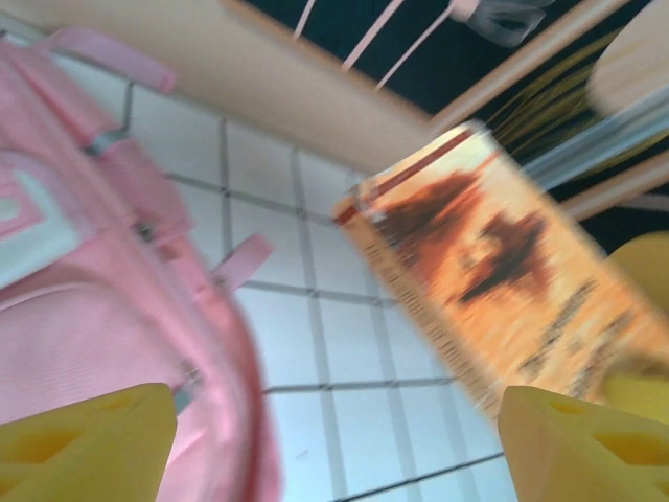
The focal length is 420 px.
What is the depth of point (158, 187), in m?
0.311
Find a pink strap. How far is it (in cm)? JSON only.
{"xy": [85, 42], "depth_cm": 38.4}
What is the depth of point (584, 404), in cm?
8.0
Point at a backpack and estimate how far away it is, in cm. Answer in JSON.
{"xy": [112, 305], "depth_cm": 22.4}
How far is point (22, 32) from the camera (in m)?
0.354
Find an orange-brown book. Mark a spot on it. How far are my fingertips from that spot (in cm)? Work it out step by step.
Where the fingertips would meet: at (338, 404), depth ≈ 9.4 cm
Orange-brown book: at (518, 302), depth ≈ 19.0 cm
Forward = object depth − fingertip depth = 19.0 − 9.4 = 9.6 cm
Right of the fingertips ≈ 8.4 cm
Down from the fingertips ≈ -1.1 cm
Straight-line distance = √(forward² + right² + down²) = √(9.6² + 8.4² + (-1.1)²) = 12.8 cm
